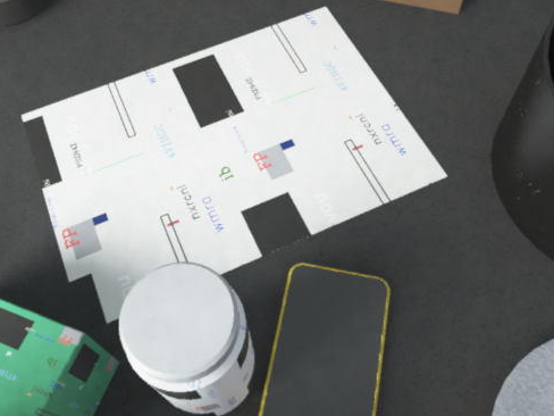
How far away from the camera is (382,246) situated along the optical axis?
1.372 ft

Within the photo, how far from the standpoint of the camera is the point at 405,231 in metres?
0.423

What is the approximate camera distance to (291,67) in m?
0.500

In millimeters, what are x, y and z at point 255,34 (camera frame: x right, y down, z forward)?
(-20, -162, 520)

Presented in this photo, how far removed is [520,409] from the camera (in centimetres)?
35.1

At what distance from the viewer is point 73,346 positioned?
31.2cm

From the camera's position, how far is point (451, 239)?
16.51 inches

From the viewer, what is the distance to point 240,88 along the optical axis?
490 mm

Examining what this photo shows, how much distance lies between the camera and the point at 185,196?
0.441m
